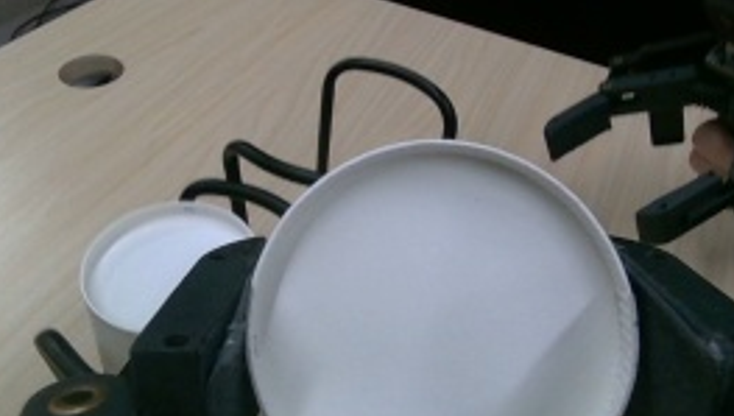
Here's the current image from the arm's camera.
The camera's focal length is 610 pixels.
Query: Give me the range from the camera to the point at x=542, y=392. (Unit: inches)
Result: The point at x=542, y=392 sits about 3.2 inches away.
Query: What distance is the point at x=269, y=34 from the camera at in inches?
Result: Close to 21.7 inches.
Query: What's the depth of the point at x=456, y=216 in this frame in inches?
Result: The camera is 3.3 inches from the point at x=456, y=216.
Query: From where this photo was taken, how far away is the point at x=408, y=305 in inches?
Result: Approximately 3.3 inches.
